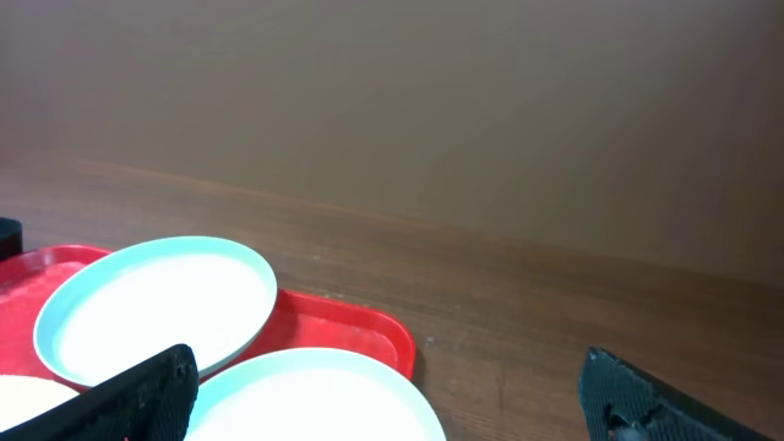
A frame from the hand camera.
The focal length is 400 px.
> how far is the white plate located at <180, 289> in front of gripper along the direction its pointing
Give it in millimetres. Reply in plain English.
253mm.
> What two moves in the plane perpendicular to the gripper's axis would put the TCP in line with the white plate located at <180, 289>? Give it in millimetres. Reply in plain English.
It's 207mm left and 155mm down in the gripper's frame.
